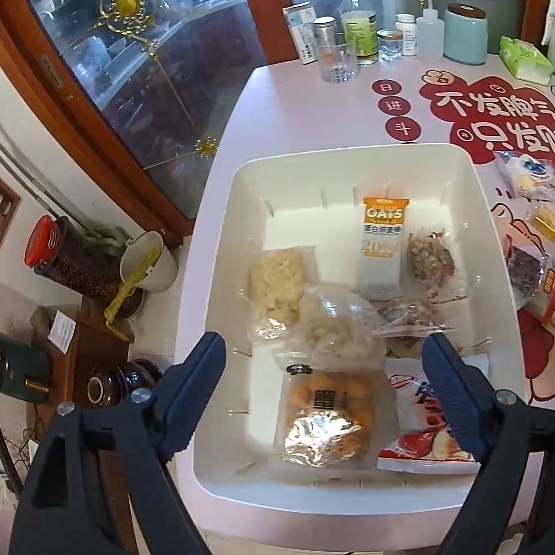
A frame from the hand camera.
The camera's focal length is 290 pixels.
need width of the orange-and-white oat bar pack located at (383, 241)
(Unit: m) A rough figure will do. Approximately 0.04m.
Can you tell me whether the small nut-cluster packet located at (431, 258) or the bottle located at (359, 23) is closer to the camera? The small nut-cluster packet.
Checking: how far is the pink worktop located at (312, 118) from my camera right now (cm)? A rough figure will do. Approximately 44cm.
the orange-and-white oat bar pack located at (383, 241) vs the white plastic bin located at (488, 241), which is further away The orange-and-white oat bar pack.
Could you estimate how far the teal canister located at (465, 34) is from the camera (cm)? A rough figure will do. Approximately 42cm.
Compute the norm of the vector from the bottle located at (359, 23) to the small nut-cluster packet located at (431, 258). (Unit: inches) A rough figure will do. Approximately 19in.
